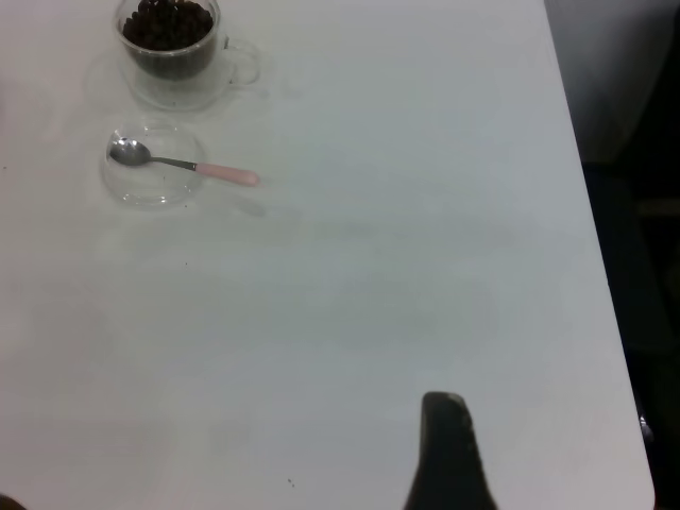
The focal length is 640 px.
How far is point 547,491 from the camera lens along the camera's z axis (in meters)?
0.445

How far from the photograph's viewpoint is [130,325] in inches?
19.29

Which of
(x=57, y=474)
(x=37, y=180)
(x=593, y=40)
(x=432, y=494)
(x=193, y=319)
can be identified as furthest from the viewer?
(x=593, y=40)

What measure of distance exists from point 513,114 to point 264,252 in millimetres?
273

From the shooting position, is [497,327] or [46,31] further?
[46,31]

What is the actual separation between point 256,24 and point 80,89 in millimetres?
181

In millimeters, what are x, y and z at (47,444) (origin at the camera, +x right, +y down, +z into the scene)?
(-196, 125, 446)

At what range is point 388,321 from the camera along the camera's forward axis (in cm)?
50.1

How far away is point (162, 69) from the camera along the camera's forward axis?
55.0 cm

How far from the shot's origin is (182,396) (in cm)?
46.6

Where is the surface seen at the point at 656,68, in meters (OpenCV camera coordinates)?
(0.450, -0.270, 0.912)

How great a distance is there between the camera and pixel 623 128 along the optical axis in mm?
1013

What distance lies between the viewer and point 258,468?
445 mm

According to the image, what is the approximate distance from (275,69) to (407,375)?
0.323 meters

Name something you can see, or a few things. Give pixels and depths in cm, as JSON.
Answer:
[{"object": "spoon", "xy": [222, 172], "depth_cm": 56.0}]

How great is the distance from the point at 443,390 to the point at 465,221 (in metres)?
0.151

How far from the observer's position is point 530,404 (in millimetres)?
475

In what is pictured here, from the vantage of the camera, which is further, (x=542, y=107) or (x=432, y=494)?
(x=542, y=107)
